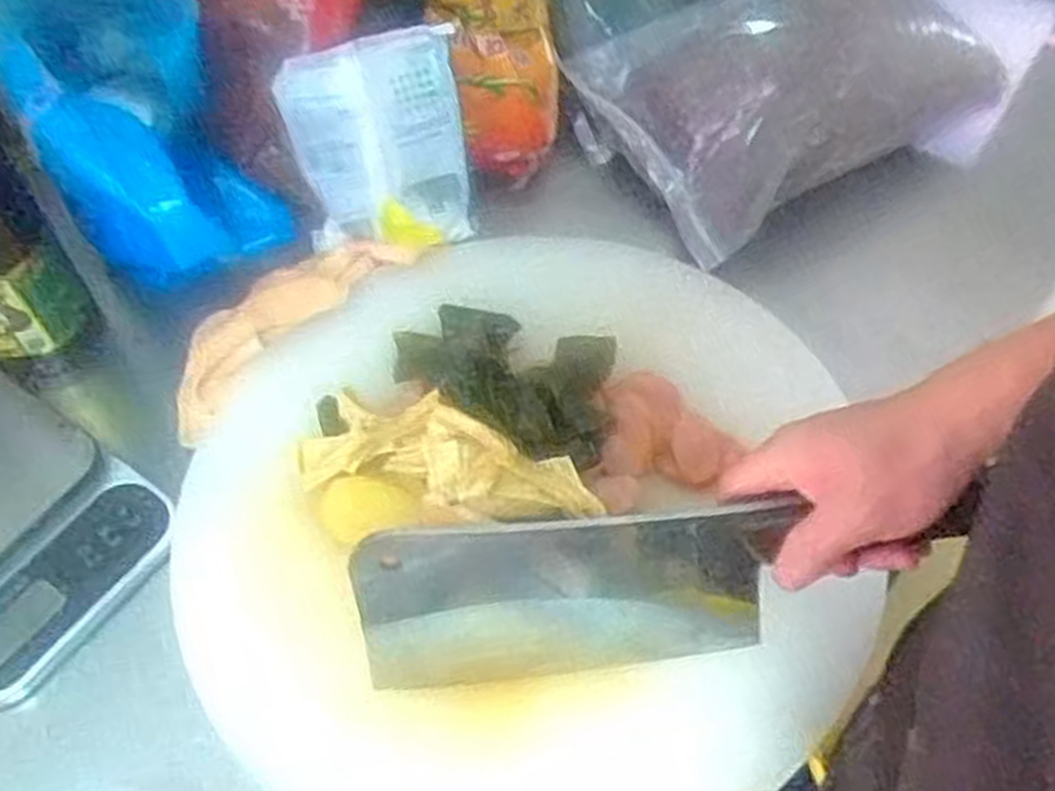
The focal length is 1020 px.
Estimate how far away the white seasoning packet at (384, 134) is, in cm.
74.4
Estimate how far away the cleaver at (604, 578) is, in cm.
52.9
